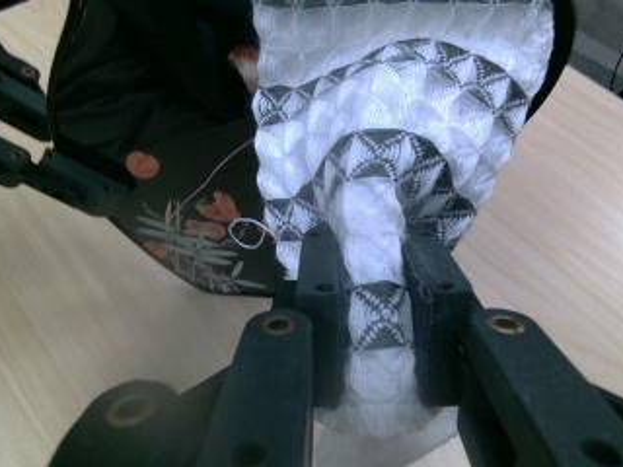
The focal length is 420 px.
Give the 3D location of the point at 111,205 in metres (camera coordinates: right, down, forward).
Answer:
(-0.096, -0.014, 0.208)

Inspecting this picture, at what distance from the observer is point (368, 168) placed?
0.287 feet

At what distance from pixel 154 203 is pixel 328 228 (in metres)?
0.142

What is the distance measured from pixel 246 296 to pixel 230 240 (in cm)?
7.2

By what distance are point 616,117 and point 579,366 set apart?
23.7 cm

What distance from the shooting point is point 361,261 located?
0.084 m

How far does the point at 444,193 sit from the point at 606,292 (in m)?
0.270

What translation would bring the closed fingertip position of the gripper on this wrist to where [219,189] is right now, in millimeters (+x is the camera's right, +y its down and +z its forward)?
(-56, -27, 87)

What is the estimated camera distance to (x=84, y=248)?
0.995 feet

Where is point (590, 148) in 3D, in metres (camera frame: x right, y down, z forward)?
(0.239, -0.073, 0.350)

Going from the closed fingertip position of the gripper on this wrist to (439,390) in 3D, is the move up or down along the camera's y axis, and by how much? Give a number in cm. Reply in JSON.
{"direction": "down", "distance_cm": 2.3}

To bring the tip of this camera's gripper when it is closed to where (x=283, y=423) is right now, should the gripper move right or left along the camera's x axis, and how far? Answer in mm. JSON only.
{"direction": "left", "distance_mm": 17}

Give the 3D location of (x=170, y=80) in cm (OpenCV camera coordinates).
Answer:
(-5.4, -5.9, 16.5)

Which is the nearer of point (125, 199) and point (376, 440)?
point (376, 440)

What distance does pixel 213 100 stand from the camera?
0.166 metres

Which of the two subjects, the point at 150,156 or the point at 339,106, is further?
the point at 150,156

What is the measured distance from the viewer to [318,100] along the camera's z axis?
0.331 ft

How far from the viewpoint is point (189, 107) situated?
0.565 feet

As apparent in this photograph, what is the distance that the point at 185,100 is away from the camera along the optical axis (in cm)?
17.0

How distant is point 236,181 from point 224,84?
0.047 metres

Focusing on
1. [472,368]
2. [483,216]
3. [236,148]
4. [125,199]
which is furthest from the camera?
[483,216]

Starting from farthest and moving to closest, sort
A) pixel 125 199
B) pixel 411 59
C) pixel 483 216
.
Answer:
1. pixel 483 216
2. pixel 125 199
3. pixel 411 59

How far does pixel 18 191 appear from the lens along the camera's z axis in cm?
32.5

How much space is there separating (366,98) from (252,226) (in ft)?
0.435

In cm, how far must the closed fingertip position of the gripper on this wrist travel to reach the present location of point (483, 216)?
23.8

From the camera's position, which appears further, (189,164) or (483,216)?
(483,216)

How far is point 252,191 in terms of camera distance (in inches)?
7.81
